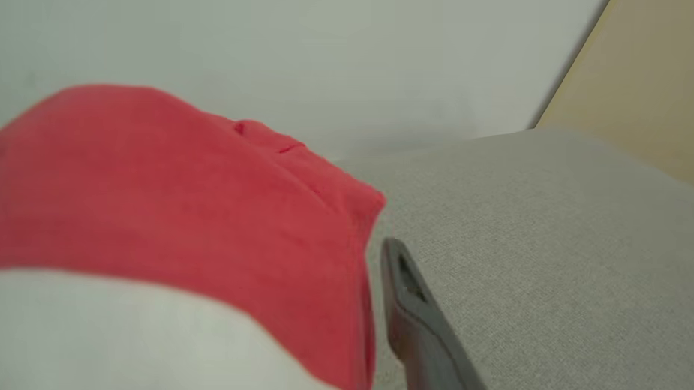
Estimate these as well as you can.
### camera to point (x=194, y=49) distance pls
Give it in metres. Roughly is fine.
The depth of point (x=194, y=49) is 0.43 meters.

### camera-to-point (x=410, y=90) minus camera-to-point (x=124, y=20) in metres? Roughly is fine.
The distance from the camera to point (x=410, y=90) minus the distance to point (x=124, y=20) comes out to 0.29 meters.

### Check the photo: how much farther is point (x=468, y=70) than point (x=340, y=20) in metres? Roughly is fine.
The front-to-back separation from point (x=340, y=20) back to point (x=468, y=70) is 0.21 meters.

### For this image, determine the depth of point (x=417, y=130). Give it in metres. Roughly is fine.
Point (x=417, y=130) sits 0.75 meters from the camera.

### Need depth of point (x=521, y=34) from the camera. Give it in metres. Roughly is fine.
The z-distance from the camera to point (x=521, y=34) is 0.75 meters.

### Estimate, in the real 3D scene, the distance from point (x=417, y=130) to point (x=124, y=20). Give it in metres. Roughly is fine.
Point (x=417, y=130) and point (x=124, y=20) are 0.52 meters apart.

